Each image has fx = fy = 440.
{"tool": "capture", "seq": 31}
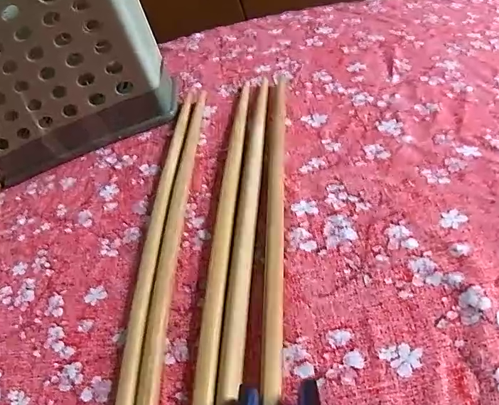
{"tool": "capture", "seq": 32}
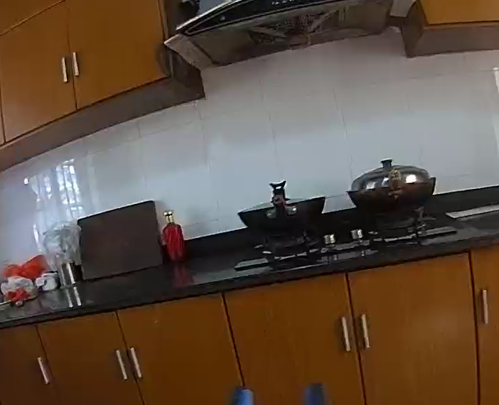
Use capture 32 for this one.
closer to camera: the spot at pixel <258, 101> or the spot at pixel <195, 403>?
The spot at pixel <195, 403>
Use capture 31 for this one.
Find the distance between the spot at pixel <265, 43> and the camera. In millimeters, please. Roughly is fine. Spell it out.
Three hundred six millimetres
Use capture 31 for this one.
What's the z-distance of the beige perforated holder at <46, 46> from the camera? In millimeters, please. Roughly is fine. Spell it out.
Two hundred thirteen millimetres
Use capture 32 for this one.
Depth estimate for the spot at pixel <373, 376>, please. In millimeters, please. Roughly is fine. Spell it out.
One thousand two hundred fifty-two millimetres
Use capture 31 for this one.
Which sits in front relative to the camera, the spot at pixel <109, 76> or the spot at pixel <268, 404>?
The spot at pixel <268, 404>
